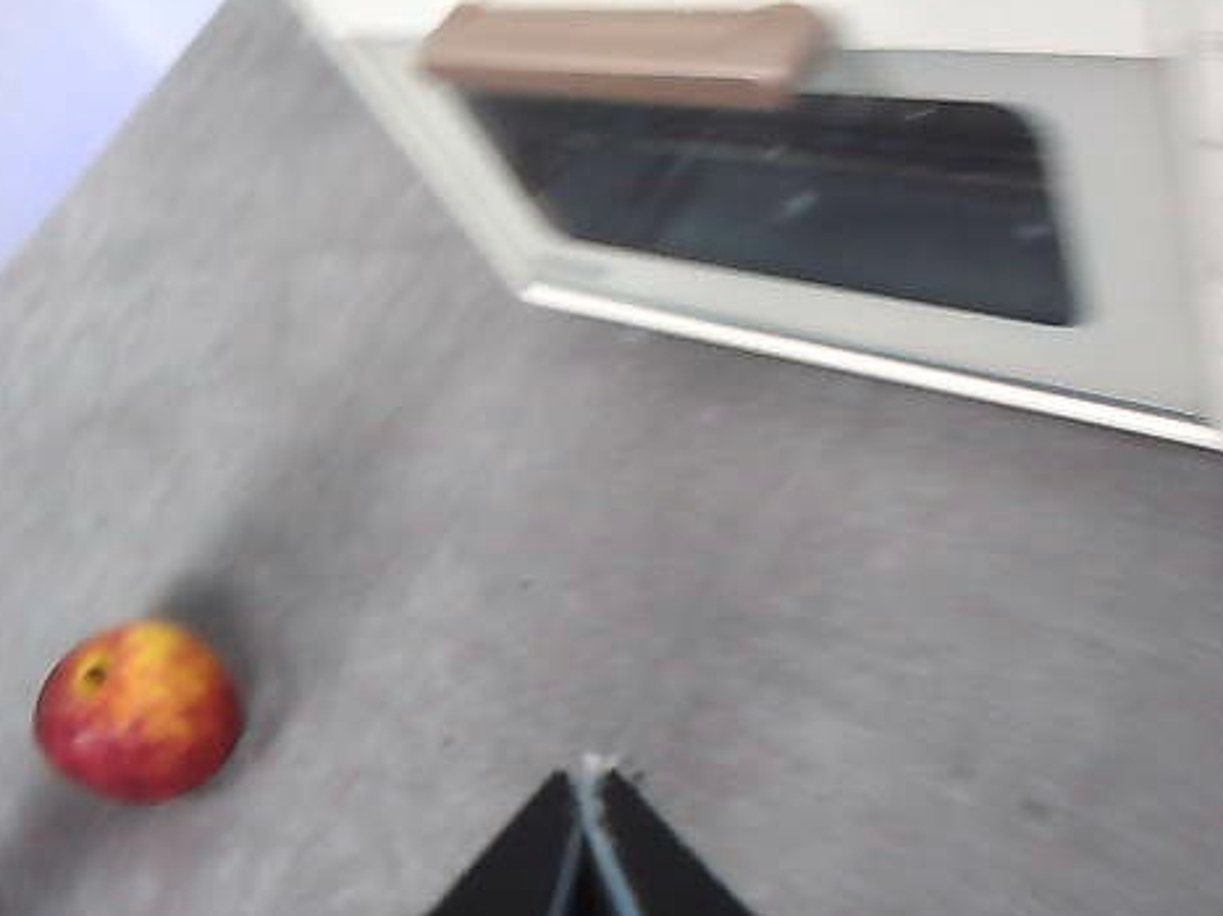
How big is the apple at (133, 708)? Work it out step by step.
True span ≈ 7.8 cm
Endpoints: (73, 648), (207, 781)
Span in the image = √((207 − 73)² + (781 − 648)²) = 189 px
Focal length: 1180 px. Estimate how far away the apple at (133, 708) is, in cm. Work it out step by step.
Depth = focal length × true span ÷ span in the image = 1180 × 7.8 ÷ 189 = 48.7 cm
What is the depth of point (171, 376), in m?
0.680
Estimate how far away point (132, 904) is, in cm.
49.7
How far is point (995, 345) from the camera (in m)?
0.384
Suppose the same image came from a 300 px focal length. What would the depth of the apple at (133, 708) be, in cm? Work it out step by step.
Depth = focal length × true span ÷ span in the image = 300 × 7.8 ÷ 189 = 12.4 cm
